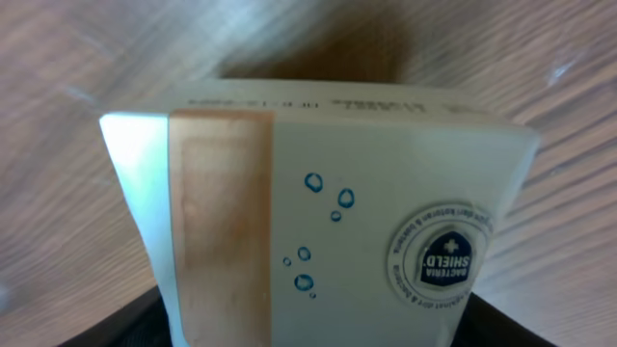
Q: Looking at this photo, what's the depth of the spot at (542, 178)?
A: approximately 122 mm
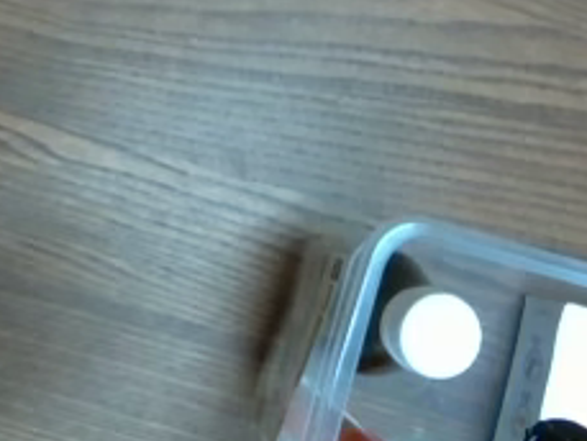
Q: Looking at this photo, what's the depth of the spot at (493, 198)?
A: approximately 446 mm
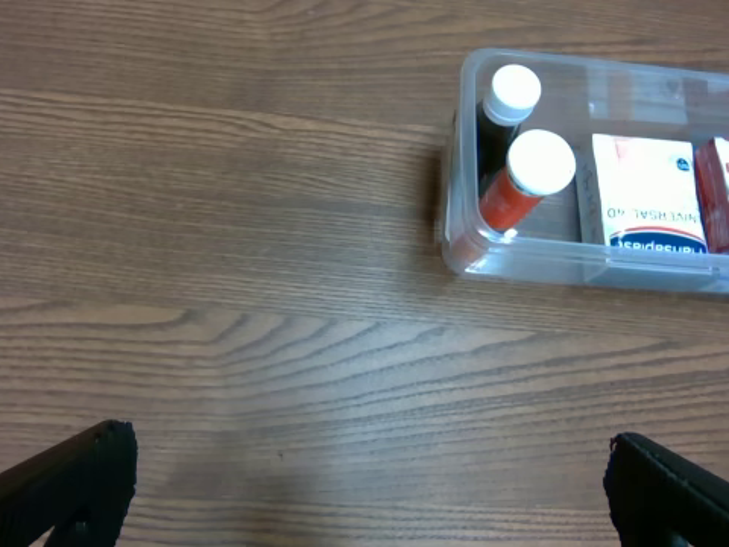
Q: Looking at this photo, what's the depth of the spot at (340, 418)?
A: approximately 334 mm
